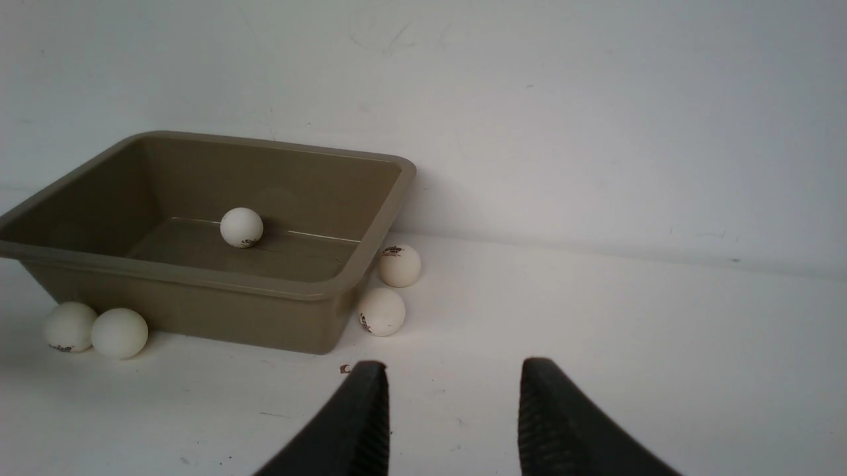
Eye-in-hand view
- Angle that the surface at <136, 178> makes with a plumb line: 5 deg
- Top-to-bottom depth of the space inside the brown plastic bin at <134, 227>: 9.7 centimeters
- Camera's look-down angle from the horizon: 32 deg
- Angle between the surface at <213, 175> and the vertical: 0 deg
